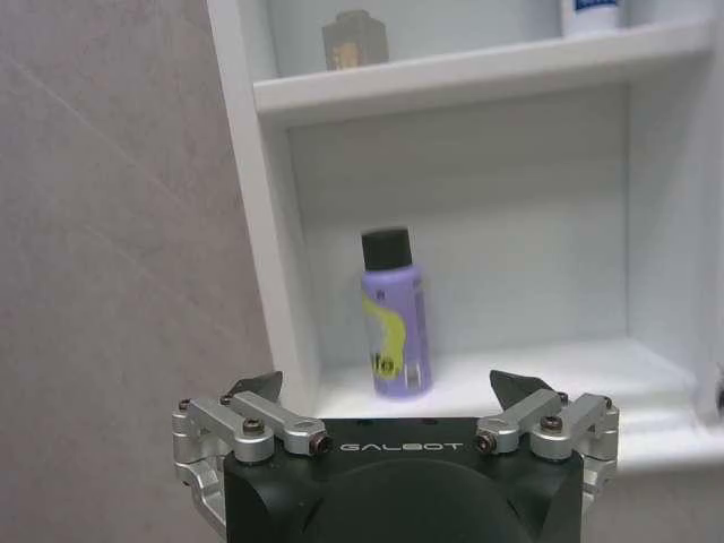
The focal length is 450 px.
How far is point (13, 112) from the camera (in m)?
0.366
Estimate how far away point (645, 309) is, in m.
0.350
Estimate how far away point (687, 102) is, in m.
0.271
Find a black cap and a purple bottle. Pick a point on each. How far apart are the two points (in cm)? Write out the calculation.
Black cap: pixel (386, 248), depth ≈ 30.1 cm
Purple bottle: pixel (390, 279), depth ≈ 30.1 cm
Gap across the image ≈ 2.2 cm
Depth gap = 30.1 - 30.1 = 0.0 cm
Total distance = √(gap across the image² + depth gap²) = √(2.2² + 0.0²) = 2.2 cm
